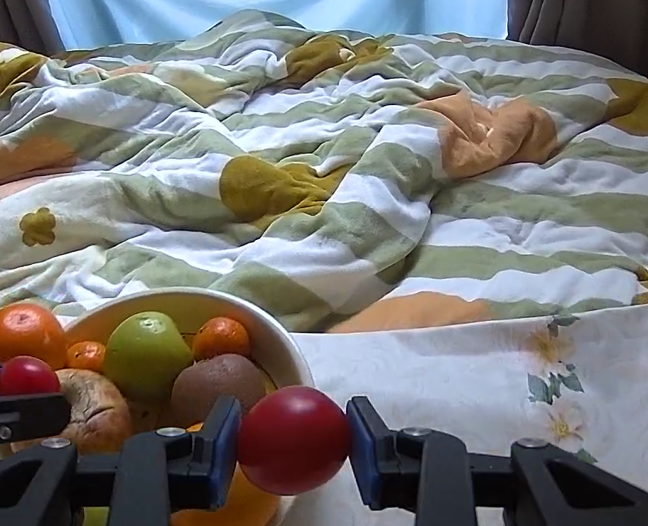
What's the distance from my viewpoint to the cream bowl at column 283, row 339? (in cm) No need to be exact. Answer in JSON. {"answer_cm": 29}
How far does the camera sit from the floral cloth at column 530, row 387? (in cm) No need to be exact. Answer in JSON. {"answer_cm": 29}
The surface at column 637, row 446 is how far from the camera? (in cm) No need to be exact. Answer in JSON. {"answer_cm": 25}
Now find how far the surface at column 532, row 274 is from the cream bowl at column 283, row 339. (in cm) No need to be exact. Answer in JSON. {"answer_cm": 37}
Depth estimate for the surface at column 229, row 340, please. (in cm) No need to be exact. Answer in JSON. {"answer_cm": 29}
